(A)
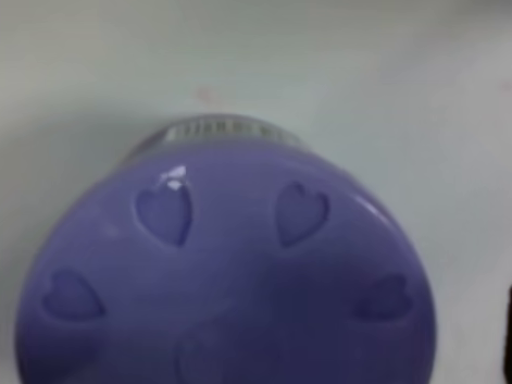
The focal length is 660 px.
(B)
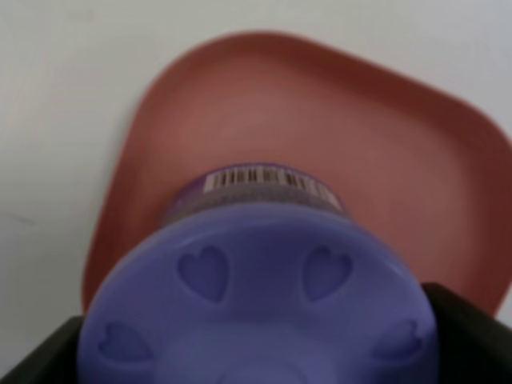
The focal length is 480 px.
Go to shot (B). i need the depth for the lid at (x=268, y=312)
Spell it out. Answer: Eight centimetres
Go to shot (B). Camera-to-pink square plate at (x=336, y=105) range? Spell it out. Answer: Sixteen centimetres
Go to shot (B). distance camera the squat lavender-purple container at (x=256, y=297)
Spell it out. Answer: Eight centimetres
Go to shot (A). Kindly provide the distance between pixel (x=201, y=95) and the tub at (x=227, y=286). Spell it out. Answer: Six centimetres
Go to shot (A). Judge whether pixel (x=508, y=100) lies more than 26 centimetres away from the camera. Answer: No
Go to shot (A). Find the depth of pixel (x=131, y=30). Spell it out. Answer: Sixteen centimetres
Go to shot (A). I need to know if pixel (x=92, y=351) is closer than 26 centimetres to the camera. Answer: Yes
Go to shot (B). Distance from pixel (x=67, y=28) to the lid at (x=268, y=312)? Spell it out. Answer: Twelve centimetres
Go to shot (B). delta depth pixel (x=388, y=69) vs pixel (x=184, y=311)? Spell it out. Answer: Seven centimetres
